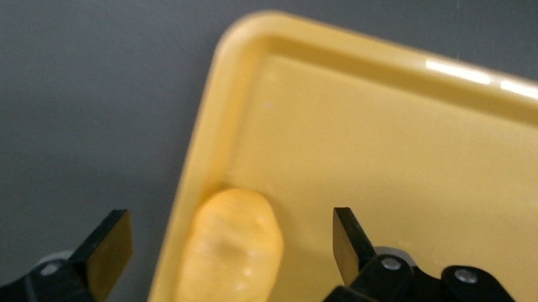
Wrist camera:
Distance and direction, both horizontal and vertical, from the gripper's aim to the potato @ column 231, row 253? left 0.4 centimetres, then down 3.6 centimetres
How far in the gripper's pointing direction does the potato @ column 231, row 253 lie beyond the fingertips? 4.4 centimetres
